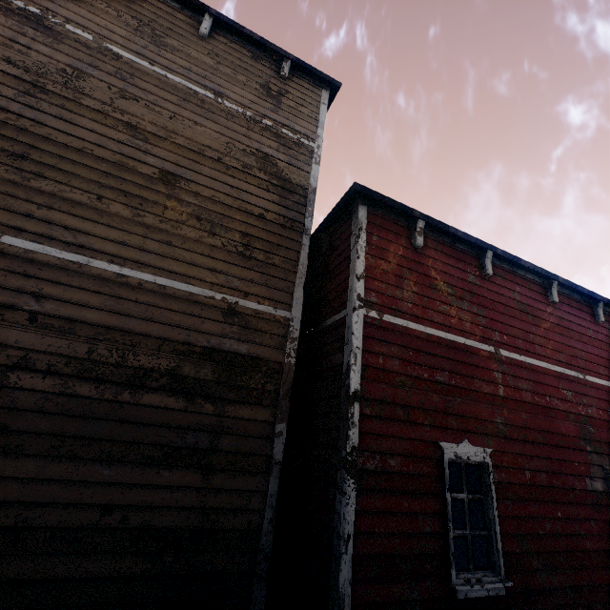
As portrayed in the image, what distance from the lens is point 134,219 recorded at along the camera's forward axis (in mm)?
4516

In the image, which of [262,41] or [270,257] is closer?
[270,257]

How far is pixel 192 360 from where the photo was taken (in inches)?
166

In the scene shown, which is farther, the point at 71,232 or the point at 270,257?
the point at 270,257

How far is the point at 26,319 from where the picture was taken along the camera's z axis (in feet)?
11.9

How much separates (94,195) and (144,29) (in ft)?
12.8

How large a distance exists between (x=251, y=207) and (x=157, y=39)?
383cm

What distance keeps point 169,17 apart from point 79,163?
410cm

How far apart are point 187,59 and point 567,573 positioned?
10859mm

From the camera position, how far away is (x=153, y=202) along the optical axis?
15.6 ft

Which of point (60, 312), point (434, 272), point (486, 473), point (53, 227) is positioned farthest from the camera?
point (434, 272)

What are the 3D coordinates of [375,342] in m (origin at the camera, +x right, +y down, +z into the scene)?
(1.03, 0.55, 4.47)

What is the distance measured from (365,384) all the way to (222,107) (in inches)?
227

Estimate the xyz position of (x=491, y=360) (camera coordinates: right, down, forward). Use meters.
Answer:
(3.30, 0.99, 5.39)

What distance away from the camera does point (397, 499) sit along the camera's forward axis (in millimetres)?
3818

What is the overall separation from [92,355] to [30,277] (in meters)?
1.24

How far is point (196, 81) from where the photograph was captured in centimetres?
588

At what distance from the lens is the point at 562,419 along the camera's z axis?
5680 millimetres

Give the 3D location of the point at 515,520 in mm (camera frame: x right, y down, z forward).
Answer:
(3077, 3160, 4465)

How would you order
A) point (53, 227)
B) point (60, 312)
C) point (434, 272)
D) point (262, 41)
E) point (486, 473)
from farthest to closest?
1. point (262, 41)
2. point (434, 272)
3. point (486, 473)
4. point (53, 227)
5. point (60, 312)

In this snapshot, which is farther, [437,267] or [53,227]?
[437,267]

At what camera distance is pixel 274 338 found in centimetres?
482

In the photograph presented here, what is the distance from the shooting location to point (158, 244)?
455cm
